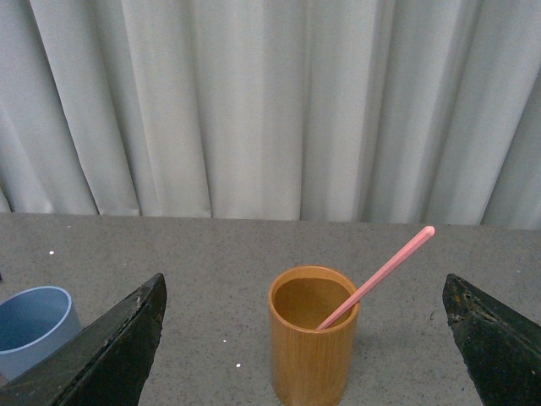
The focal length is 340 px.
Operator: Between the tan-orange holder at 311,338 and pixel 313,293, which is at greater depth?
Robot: pixel 313,293
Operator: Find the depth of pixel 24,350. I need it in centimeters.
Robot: 28.7
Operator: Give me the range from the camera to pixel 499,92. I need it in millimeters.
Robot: 529
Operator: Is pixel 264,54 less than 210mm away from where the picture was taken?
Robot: Nope
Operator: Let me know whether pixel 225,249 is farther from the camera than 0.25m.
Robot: Yep
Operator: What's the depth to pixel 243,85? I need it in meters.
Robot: 0.527
